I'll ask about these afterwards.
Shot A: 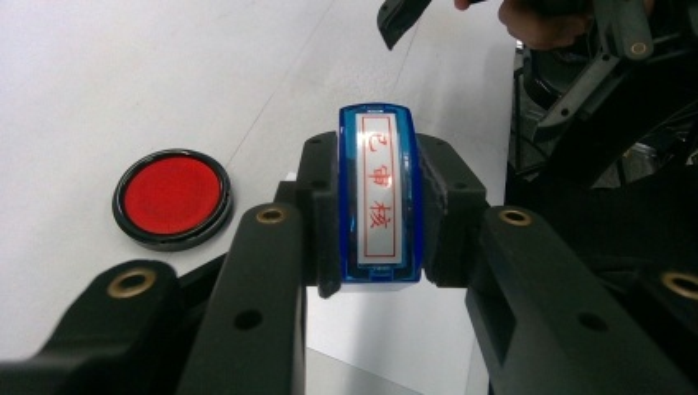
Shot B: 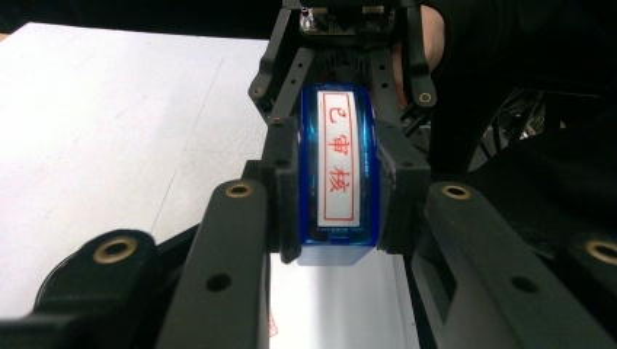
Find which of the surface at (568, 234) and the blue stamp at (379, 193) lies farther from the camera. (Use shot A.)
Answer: the surface at (568, 234)
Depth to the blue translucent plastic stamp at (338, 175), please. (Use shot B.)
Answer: about 3.8 inches
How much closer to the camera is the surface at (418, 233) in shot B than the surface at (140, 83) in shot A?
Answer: 7.6 inches
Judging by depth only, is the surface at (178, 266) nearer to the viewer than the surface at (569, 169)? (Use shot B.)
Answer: yes
